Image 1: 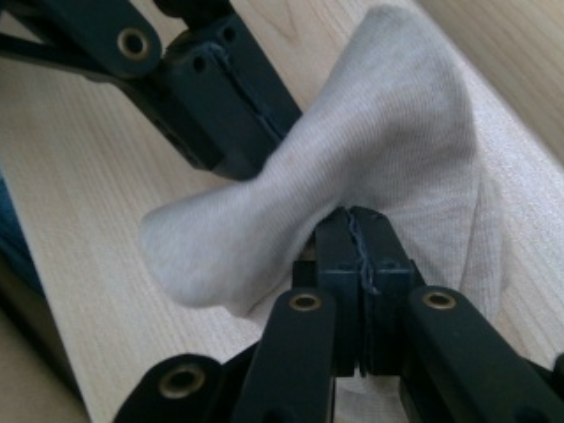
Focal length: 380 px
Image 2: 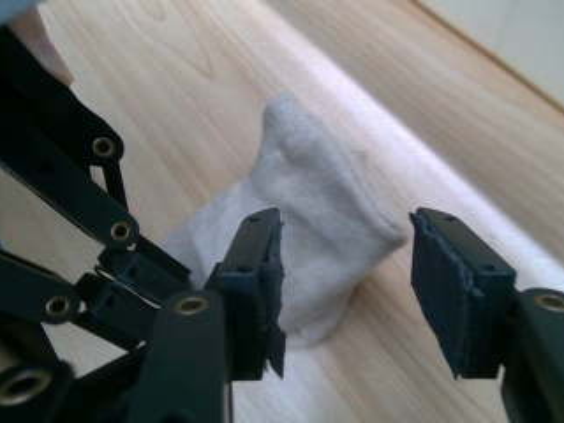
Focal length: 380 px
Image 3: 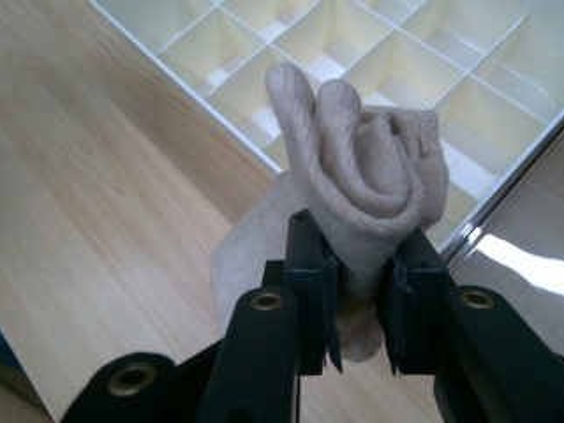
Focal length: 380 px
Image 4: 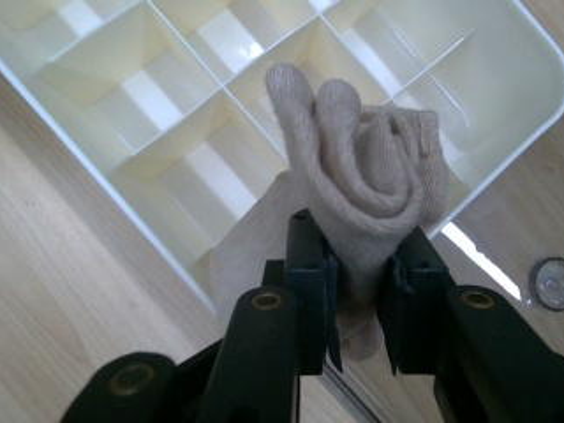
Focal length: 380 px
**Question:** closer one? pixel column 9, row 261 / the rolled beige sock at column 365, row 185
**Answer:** rolled beige sock at column 365, row 185

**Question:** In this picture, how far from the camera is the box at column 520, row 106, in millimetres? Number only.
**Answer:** 200

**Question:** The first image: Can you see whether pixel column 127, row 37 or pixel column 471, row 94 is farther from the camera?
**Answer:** pixel column 471, row 94

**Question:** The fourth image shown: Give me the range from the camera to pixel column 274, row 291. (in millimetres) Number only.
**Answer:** 73

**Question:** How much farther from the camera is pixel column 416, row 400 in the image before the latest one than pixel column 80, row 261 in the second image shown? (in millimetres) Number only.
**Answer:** 46

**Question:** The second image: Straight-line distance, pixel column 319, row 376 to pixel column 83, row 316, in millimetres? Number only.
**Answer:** 78

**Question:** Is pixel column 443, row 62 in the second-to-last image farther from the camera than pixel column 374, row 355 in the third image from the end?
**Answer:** yes

